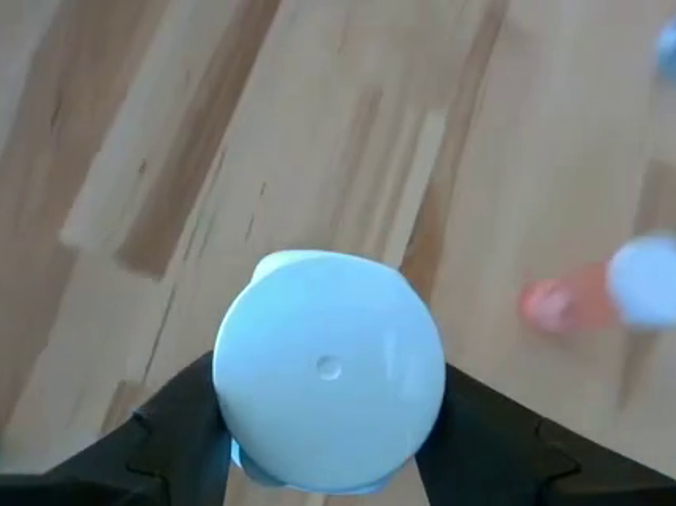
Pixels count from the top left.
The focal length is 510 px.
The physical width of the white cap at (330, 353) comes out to 3.8 centimetres.
